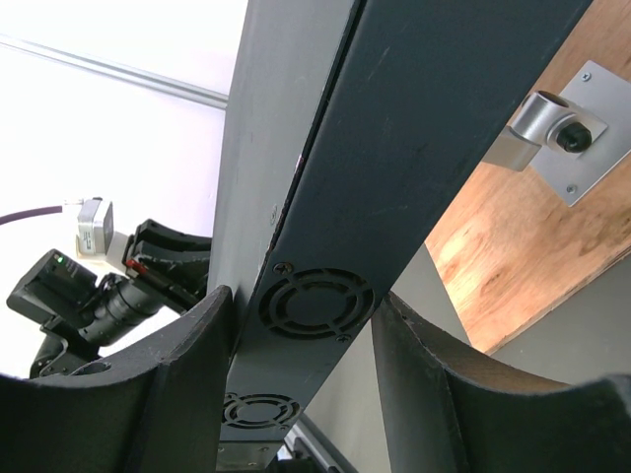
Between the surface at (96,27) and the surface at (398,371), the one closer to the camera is the surface at (398,371).
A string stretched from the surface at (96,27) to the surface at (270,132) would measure 88.1 cm.
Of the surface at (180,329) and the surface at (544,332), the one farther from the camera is the surface at (544,332).
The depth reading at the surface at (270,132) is 13.1 cm.
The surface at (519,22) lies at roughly 7.1 cm from the camera.
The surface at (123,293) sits 41.1 cm from the camera.
